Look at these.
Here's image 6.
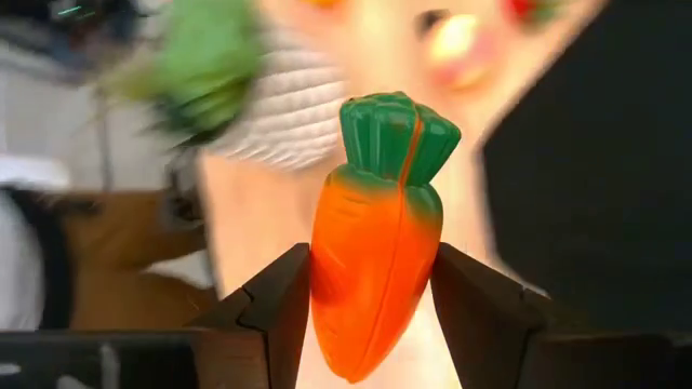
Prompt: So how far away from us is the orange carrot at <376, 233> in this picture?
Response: 8.4 centimeters

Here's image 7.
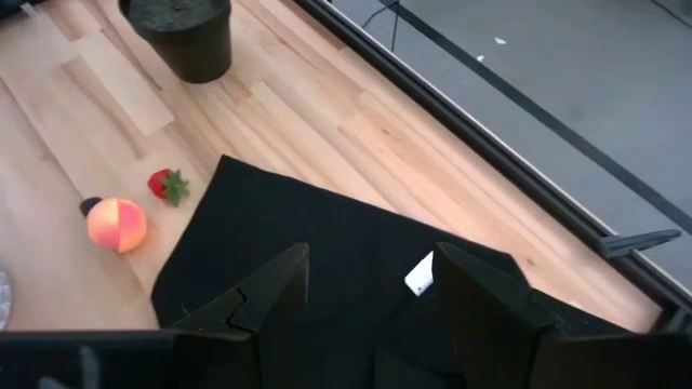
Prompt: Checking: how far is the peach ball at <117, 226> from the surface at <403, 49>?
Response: 162.5 centimeters

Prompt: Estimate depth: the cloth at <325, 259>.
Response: 37.0 centimeters

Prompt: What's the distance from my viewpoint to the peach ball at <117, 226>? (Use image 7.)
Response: 33.3 centimeters

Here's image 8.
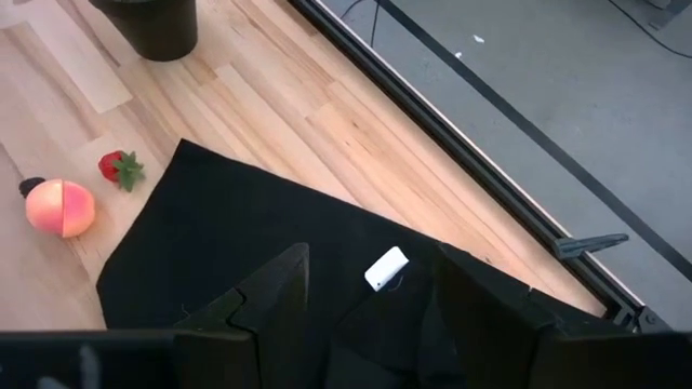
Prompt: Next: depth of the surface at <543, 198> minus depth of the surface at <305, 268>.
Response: 134.9 centimeters

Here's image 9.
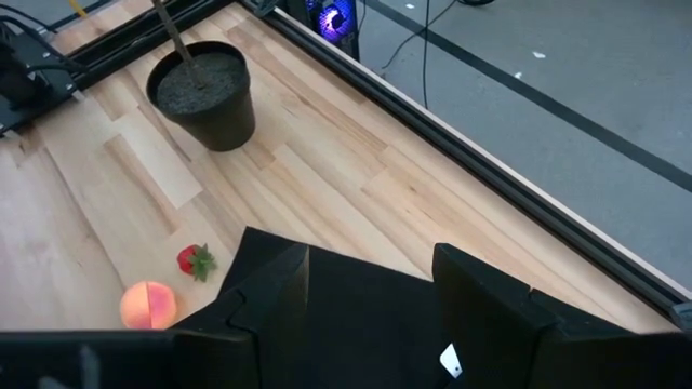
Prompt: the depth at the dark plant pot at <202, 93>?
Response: 42.0 centimeters

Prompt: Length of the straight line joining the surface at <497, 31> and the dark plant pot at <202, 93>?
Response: 179.8 centimeters

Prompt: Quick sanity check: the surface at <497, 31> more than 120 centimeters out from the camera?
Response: yes

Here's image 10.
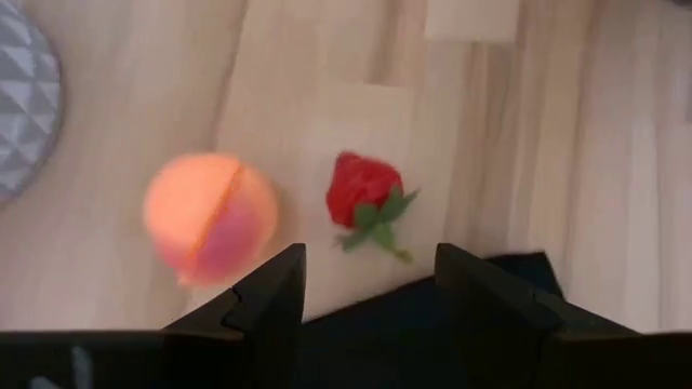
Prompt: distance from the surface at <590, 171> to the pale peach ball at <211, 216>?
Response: 15.4 centimeters

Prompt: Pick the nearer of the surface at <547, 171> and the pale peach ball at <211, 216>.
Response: the pale peach ball at <211, 216>

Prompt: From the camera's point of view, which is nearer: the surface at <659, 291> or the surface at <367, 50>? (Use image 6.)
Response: the surface at <659, 291>

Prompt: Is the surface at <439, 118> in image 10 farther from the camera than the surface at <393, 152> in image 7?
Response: no

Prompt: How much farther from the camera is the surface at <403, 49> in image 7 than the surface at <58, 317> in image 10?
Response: 151.8 centimeters

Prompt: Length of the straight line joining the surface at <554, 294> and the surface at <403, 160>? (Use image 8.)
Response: 22.5 centimeters

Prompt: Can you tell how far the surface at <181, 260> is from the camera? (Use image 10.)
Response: 12.6 centimeters

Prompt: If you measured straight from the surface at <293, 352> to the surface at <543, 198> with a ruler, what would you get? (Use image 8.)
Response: 159.5 centimeters

